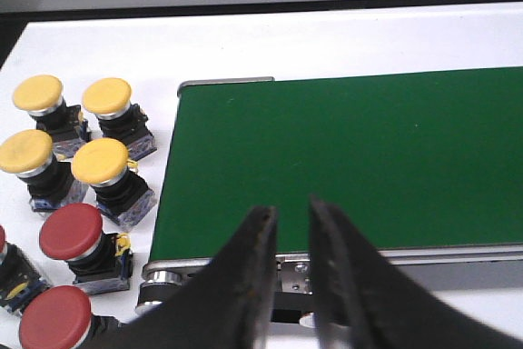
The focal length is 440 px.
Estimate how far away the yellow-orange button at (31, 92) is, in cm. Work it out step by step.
Actual size: about 3.7 cm
Opposite edges: (14, 92), (61, 92)
Apparent size = 61 - 14 = 47 px
Depth = focal length * actual size / apparent size = 440 * 3.7 / 47 = 34.6 cm
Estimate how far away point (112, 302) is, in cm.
32.8
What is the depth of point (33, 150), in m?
0.323
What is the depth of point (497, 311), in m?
0.308
